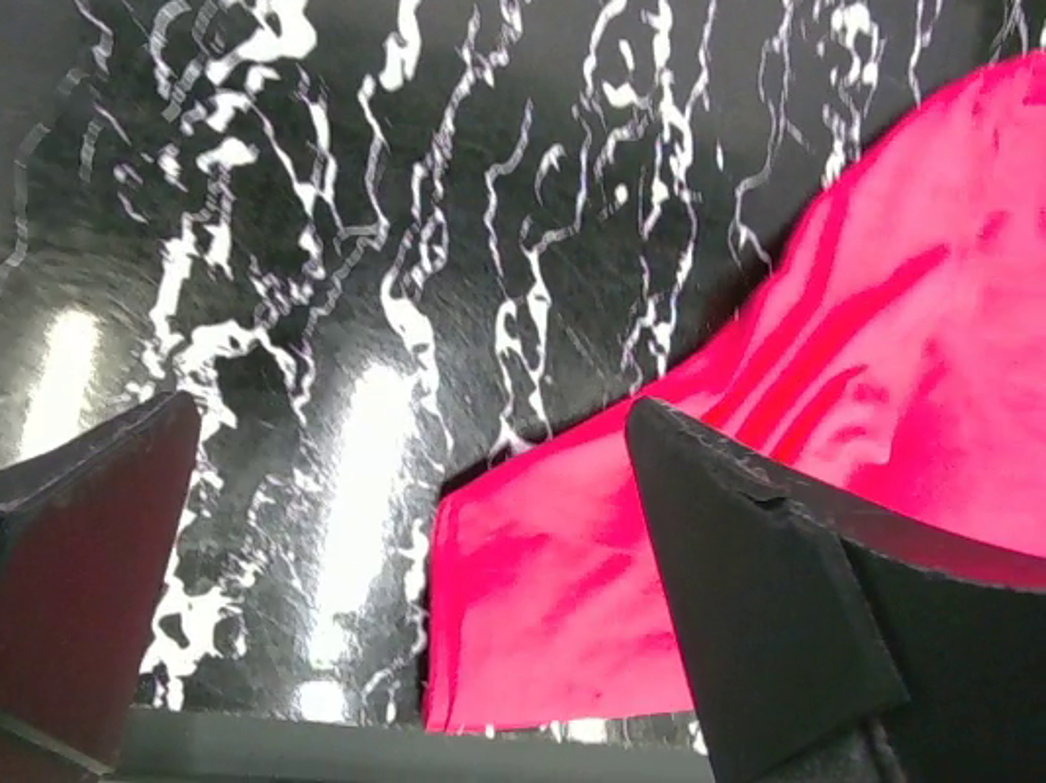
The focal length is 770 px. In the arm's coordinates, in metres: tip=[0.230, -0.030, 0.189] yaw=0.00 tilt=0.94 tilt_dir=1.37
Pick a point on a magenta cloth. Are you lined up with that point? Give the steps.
Magenta cloth: at (882, 363)
Going straight down, the gripper lands at: (303, 385)
Gap right in the picture ~ 0.286 m
Gap up in the picture ~ 0.013 m
Picture right, in the arm's axes = (cos(yaw), sin(yaw)) = (cos(0.00), sin(0.00)) = (1.000, 0.000)
Picture up, in the arm's axes = (-sin(yaw), cos(yaw)) = (0.000, 1.000)
Move = gap right * picture right + gap up * picture up = 0.286 * (1.000, 0.000) + 0.013 * (0.000, 1.000) = (0.286, 0.013) m
Target = tip + move = (0.230, -0.030) + (0.286, 0.013) = (0.516, -0.017) m
Length of the move = sqrt(0.286**2 + 0.013**2) = 0.286 m
Lined up (within 0.02 m)? 0.286 >= 0.02, so no
